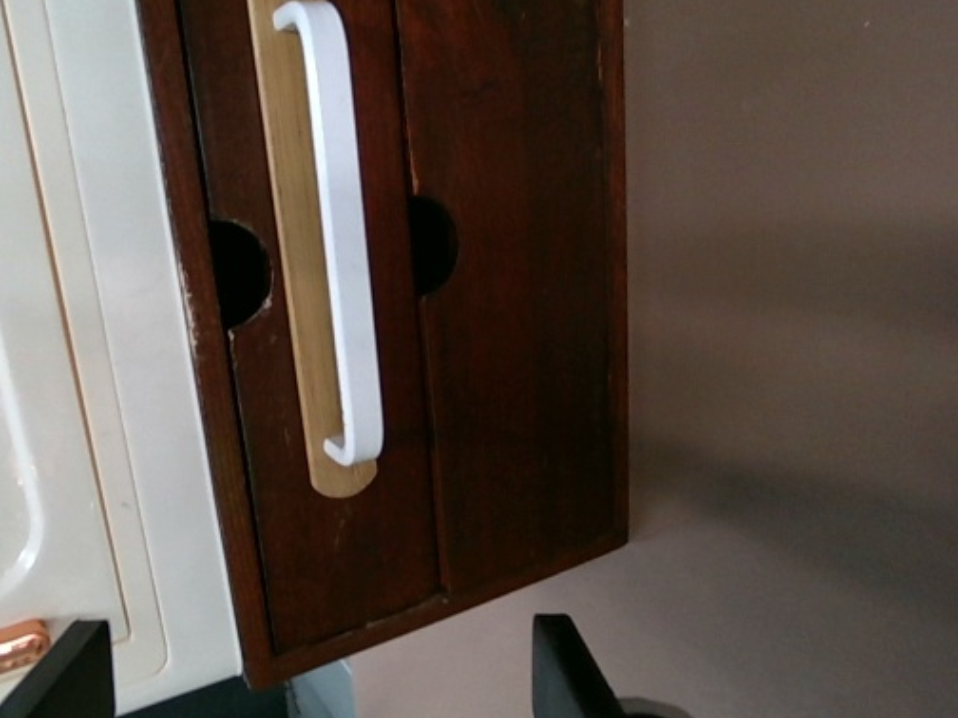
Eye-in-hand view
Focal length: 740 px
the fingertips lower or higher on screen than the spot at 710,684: Higher.
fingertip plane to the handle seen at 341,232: 10.1 cm.
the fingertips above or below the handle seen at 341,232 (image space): Below.
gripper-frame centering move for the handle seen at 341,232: Right by 0.3 cm; up by 7.9 cm.
